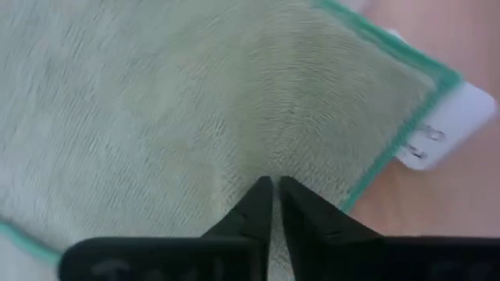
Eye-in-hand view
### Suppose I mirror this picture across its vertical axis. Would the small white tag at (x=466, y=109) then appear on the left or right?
left

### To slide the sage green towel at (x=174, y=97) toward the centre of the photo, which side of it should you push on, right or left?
left

